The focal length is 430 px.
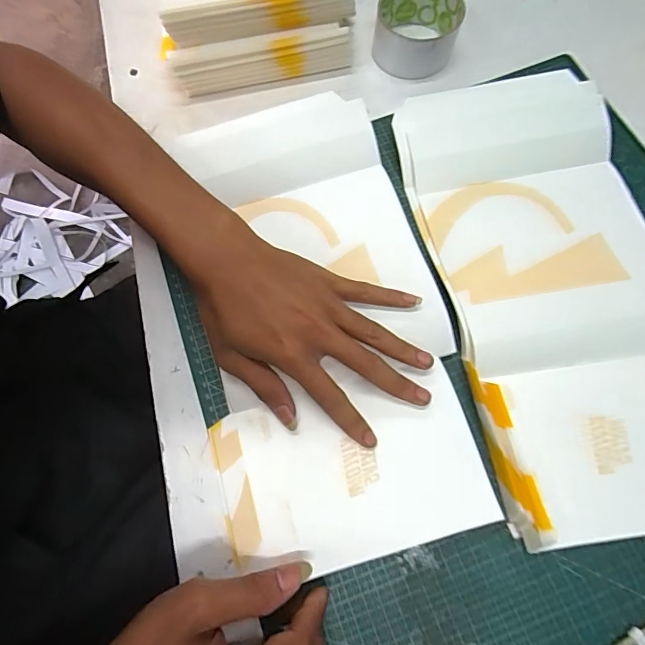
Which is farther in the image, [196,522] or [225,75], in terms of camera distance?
[225,75]

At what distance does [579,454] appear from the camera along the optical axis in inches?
12.92

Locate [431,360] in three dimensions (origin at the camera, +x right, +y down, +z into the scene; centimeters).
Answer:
(7.7, 2.6, 31.8)

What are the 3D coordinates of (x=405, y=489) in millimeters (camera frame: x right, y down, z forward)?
(56, 113, 309)

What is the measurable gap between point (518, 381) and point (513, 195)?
165 mm

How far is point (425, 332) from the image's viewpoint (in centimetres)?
33.0

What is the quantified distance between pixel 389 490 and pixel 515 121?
0.334 meters

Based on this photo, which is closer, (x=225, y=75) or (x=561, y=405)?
(x=561, y=405)

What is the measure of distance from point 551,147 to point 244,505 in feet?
1.300

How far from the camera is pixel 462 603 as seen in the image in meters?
0.305

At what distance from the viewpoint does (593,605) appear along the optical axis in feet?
1.009

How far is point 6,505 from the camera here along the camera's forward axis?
35.1 centimetres

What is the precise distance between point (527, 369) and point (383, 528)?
158 mm

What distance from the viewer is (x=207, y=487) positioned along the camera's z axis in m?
0.321

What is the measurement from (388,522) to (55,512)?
28.4 centimetres

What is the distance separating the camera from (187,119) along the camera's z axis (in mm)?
438

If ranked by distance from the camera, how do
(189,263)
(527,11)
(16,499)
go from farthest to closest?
(527,11)
(16,499)
(189,263)

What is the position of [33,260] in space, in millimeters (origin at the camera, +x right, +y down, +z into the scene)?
(-784, -170, 1078)

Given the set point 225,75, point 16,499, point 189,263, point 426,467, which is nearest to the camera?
point 189,263

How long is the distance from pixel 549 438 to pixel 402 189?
0.231 meters

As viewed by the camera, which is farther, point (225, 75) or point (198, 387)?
point (225, 75)

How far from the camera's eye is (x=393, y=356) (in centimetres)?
31.1

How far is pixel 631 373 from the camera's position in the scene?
1.119 ft
